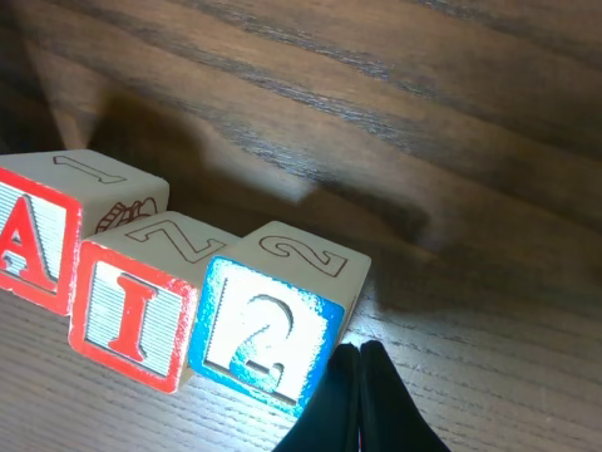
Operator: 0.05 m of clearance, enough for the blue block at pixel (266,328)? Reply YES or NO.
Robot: YES
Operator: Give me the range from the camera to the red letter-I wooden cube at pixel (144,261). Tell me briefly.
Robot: Around 0.088 m.
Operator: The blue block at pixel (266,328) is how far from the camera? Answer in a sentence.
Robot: I'd say 0.084 m.
